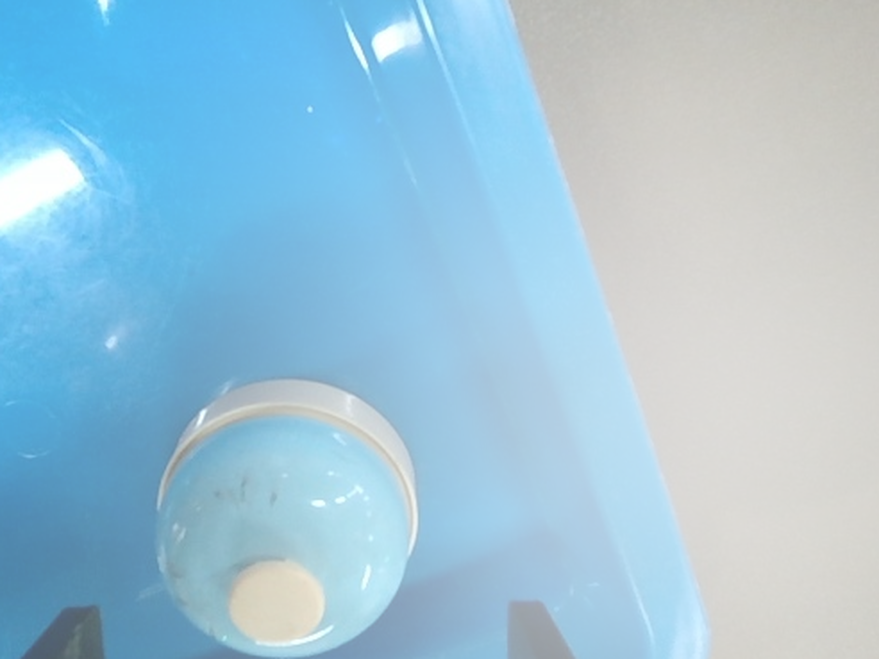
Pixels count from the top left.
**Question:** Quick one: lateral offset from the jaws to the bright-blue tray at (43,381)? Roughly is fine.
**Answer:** left by 63mm

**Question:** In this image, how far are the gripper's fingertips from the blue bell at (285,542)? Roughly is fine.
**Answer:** approximately 35mm

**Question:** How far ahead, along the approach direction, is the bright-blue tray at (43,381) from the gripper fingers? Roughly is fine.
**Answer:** approximately 10mm

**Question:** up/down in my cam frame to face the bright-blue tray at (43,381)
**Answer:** up

